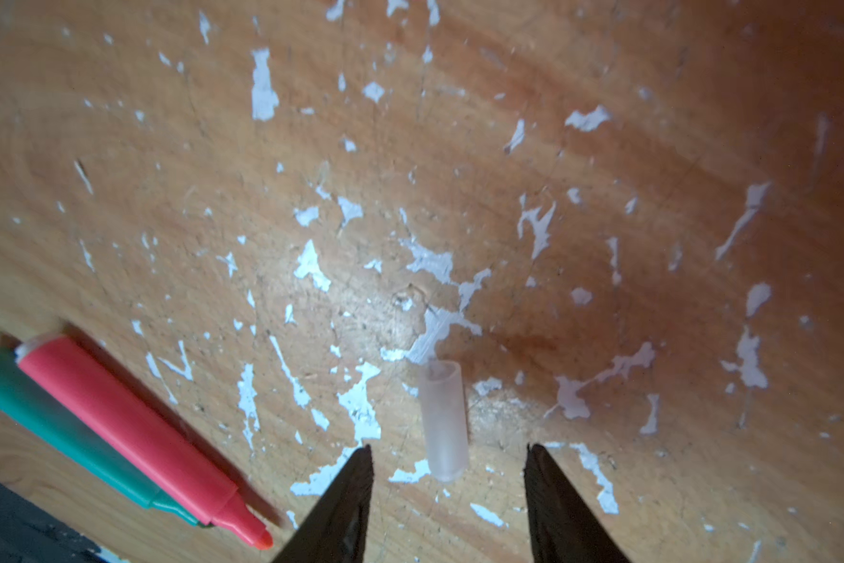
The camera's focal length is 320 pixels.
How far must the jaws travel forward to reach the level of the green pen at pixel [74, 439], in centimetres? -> 3.2 cm
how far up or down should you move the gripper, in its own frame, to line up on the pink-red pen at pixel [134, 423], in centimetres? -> down by 2.2 cm
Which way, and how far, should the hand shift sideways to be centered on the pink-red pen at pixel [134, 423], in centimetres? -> left by 12.8 cm
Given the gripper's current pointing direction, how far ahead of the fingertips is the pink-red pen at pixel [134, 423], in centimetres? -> 3.3 cm
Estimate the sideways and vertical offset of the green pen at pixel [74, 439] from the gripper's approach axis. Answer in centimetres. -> left by 15.6 cm; down by 3.0 cm
